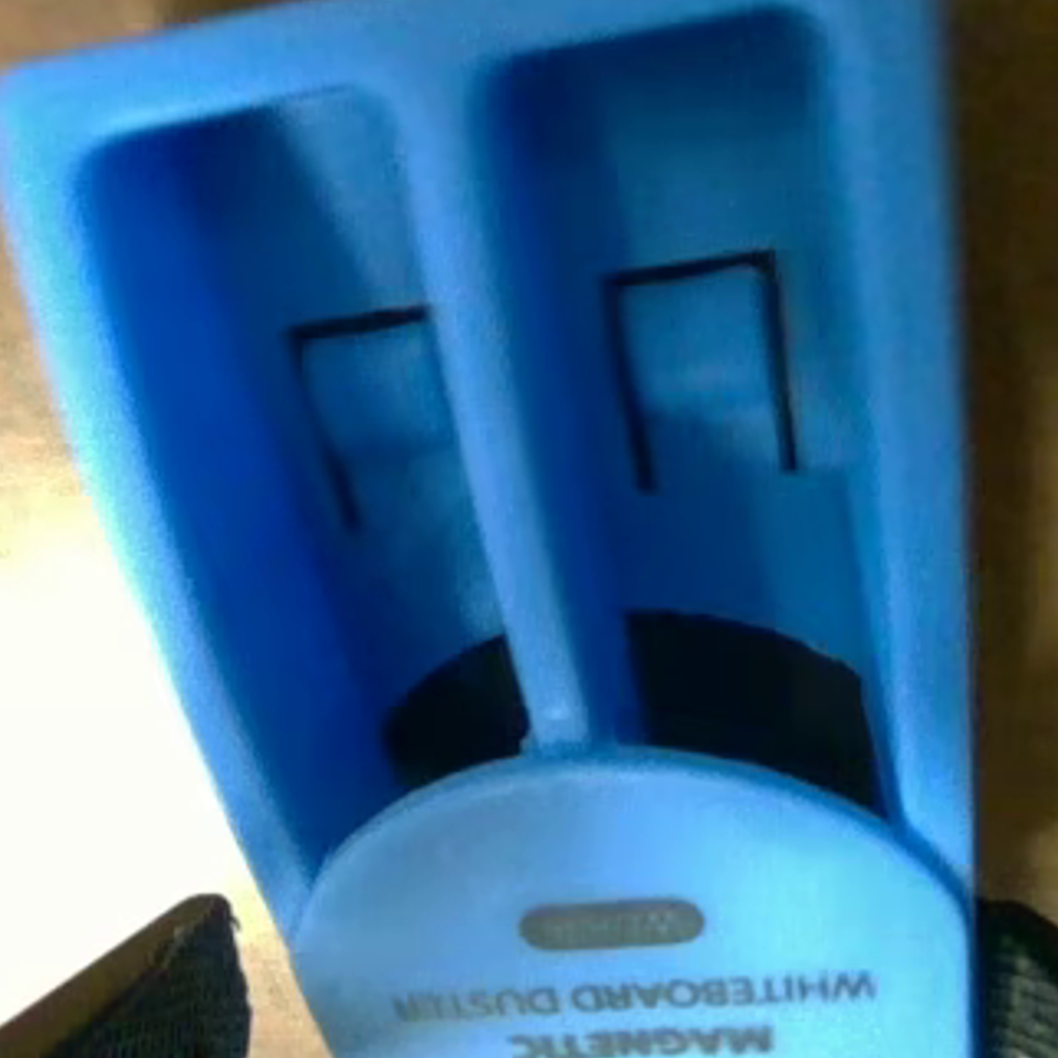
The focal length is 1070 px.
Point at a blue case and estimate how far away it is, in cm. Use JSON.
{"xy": [481, 234], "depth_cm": 6.1}
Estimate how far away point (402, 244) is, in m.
0.070
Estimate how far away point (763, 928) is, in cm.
7.4
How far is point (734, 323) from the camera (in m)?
0.071
